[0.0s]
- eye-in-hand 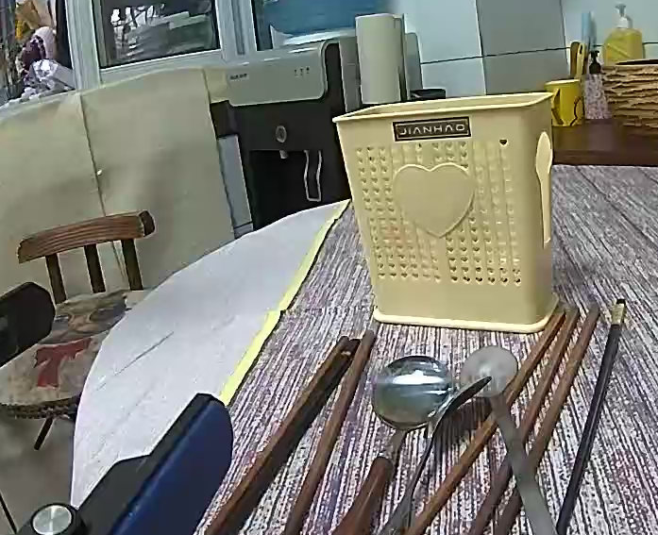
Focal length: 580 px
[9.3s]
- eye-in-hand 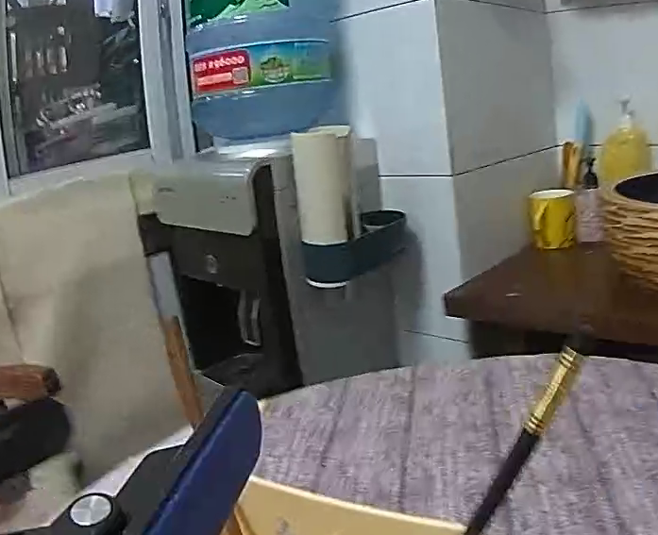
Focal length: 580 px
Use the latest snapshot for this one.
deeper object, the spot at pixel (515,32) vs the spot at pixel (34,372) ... The spot at pixel (515,32).
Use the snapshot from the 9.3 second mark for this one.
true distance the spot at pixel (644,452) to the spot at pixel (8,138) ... 105.1 centimetres.
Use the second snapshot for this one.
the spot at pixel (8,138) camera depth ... 91.4 centimetres.
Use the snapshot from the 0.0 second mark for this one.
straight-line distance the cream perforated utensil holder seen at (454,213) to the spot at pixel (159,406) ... 23.2 centimetres.
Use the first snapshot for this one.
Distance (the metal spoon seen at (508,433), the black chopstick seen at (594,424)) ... 4.4 centimetres.
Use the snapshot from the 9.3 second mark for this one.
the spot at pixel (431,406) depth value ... 57.8 centimetres.
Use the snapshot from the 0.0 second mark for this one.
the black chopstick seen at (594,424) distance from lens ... 26.3 centimetres.
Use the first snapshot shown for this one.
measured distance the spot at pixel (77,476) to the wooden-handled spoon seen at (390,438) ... 18.8 centimetres.
